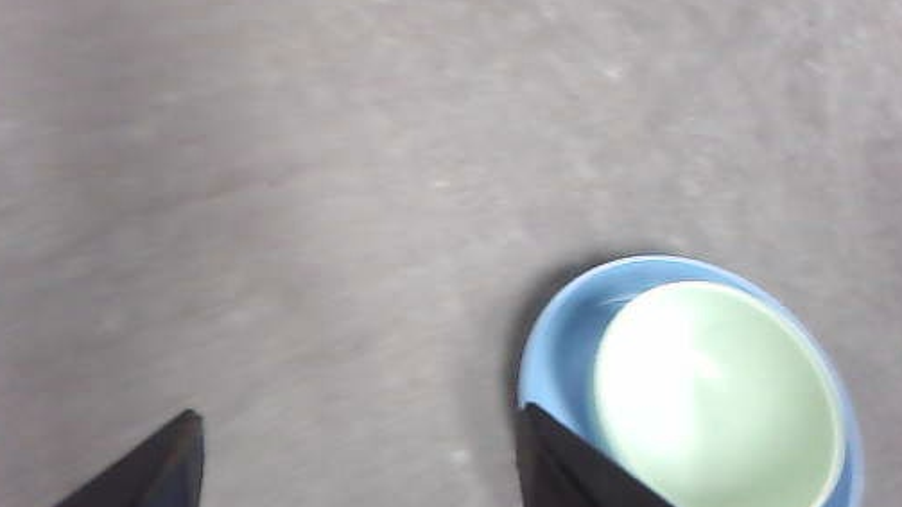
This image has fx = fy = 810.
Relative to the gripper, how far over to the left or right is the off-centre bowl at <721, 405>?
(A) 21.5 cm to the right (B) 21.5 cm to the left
A
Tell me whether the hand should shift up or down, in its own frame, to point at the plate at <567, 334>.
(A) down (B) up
A
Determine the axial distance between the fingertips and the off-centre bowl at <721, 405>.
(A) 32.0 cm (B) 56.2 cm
A
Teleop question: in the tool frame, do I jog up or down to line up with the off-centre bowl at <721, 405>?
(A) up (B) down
B
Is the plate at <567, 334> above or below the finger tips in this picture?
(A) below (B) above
B
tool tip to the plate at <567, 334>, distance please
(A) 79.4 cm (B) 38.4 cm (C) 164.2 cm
B
